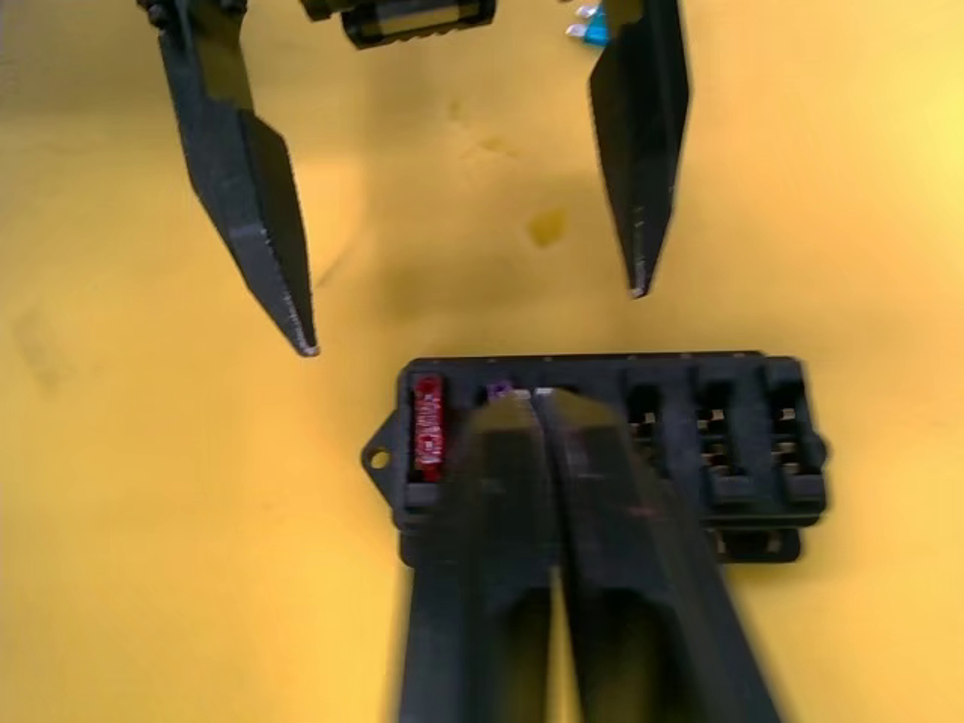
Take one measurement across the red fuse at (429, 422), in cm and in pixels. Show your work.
Physical span ≈ 2.3 cm
Opposite edges: (429, 375), (429, 481)
Span in pixels = 481 - 375 = 106 px
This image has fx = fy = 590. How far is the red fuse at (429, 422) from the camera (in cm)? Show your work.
Distance from the camera = focal length * physical span / span in pixels = 590 * 2.3 / 106 = 12.8 cm
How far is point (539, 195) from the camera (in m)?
0.172
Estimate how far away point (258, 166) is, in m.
0.115
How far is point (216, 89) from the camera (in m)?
0.115
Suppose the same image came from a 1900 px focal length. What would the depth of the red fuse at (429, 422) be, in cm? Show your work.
Distance from the camera = focal length * physical span / span in pixels = 1900 * 2.3 / 106 = 41.2 cm
